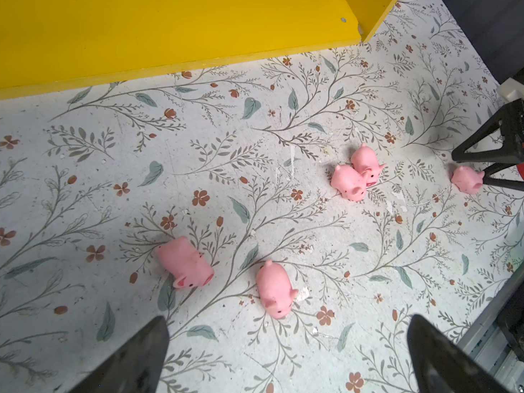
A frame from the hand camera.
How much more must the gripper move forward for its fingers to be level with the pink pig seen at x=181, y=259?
9 centimetres
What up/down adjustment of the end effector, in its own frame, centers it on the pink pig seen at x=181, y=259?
Down: 4 centimetres
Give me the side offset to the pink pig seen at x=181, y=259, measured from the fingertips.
Left: 8 centimetres
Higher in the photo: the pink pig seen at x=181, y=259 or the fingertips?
The pink pig seen at x=181, y=259
